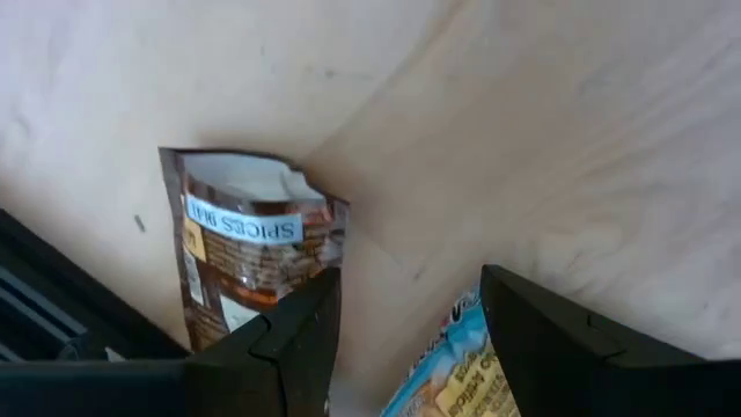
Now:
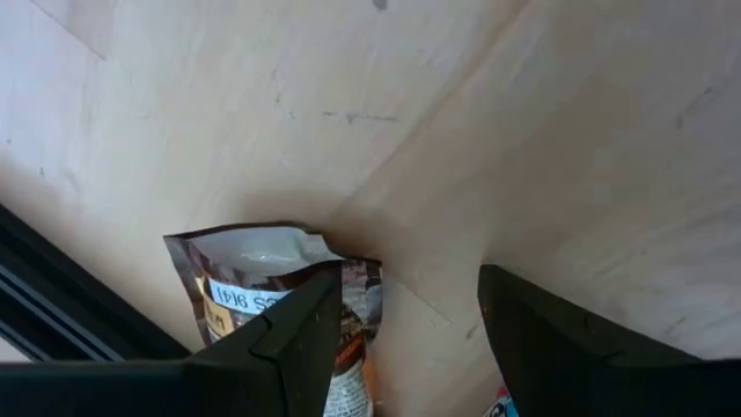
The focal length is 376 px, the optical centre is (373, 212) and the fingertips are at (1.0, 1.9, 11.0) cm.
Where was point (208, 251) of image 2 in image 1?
[196, 170]
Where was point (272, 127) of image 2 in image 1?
[255, 78]
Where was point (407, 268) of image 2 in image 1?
[367, 213]
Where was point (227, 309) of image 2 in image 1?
[199, 226]
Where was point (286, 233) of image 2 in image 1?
[272, 165]
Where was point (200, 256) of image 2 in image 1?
[187, 173]
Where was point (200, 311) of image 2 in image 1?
[179, 229]
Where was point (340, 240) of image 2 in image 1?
[316, 178]
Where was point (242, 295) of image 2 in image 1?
[212, 213]
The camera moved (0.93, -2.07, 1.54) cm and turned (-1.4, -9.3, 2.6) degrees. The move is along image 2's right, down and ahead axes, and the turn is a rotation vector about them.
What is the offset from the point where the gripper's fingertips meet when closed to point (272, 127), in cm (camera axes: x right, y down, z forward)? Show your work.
In image 1: (255, 78)
Lens distortion: small
Without the rotation = (255, 78) rotated by (1.4, 9.3, -2.6) degrees = (313, 77)
Disparity in y = 77 - 127 = -50 px
Pixels from centre = 77 - 212 = -135 px
Depth = (focal length * move down - pixels from centre * move ahead) / disparity = (376 * (-2.07) - (-135) * 1.54) / (-50) = (-778.32 - (-207.9)) / (-50) = -570.42 / (-50) = 11.4 cm
Right of the camera = (x - centre x) * depth / focal length = (272 - 373) * 11.4 / 376 = -3.1 cm
Down from the camera = (y - centre y) * depth / focal length = (127 - 212) * 11.4 / 376 = -2.6 cm
From the fingertips = (right, down, depth) - fingertips = (-3.1, -2.6, 11.4) - (1.0, 1.9, 11.0) = (-4.1, -4.5, 0.4) cm
Would the fingertips close on that exact spot? no
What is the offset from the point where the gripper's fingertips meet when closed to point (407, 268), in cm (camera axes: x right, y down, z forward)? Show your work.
In image 1: (367, 213)
Lens distortion: small
Without the rotation = (367, 213) rotated by (1.4, 9.3, -2.6) degrees = (428, 203)
Disparity in y = 203 - 268 = -65 px
Pixels from centre = 203 - 212 = -9 px
Depth = (focal length * move down - pixels from centre * move ahead) / disparity = (376 * (-2.07) - (-9) * 1.54) / (-65) = (-778.32 - (-13.86)) / (-65) = -764.46 / (-65) = 11.8 cm
Right of the camera = (x - centre x) * depth / focal length = (407 - 373) * 11.8 / 376 = 1.1 cm
Down from the camera = (y - centre y) * depth / focal length = (268 - 212) * 11.8 / 376 = 1.8 cm
From the fingertips = (right, down, depth) - fingertips = (1.1, 1.8, 11.8) - (1.0, 1.9, 11.0) = (0.1, -0.1, 0.8) cm
Would the fingertips close on that exact spot? maybe
